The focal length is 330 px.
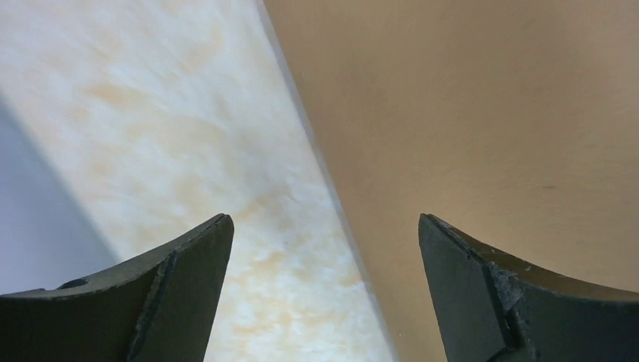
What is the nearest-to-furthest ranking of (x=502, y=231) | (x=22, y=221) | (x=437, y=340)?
(x=502, y=231) < (x=437, y=340) < (x=22, y=221)

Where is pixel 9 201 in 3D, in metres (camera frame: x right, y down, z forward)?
(-0.321, 0.021, 0.328)

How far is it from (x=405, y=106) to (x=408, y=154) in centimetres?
4.0

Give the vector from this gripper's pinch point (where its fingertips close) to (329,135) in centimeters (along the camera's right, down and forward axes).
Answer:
(0.4, -5.9, 13.6)

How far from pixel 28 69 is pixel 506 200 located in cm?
46.2

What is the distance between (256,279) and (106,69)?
24.4 cm

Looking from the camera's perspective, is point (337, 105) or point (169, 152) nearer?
point (337, 105)

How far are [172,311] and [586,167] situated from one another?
31.1 cm

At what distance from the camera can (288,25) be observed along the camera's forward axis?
10.87 inches

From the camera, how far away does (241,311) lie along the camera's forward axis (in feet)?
1.058

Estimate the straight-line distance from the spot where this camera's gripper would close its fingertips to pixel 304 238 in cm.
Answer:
15.8

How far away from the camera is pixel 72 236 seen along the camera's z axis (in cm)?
33.9

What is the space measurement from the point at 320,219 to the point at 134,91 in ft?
0.694

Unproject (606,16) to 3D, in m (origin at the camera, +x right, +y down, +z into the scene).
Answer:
(0.214, -0.125, 0.245)

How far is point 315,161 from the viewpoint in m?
0.291

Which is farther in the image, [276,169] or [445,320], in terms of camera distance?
[276,169]

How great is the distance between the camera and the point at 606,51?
248mm

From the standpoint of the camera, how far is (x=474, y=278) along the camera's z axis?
9.4cm

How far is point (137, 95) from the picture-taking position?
303 mm

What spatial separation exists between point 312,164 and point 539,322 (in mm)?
236

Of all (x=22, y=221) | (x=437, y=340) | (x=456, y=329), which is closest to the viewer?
(x=456, y=329)

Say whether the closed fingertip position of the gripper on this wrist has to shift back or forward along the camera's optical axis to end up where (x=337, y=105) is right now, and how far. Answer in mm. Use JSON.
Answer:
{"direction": "forward", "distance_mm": 132}

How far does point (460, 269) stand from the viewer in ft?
0.343

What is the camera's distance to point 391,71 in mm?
272

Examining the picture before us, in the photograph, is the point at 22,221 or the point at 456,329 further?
the point at 22,221

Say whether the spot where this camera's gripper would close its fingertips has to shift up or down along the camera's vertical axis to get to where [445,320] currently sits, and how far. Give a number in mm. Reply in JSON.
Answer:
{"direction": "down", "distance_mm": 31}

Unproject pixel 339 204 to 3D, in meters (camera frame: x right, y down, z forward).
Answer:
(0.013, 0.021, 0.293)
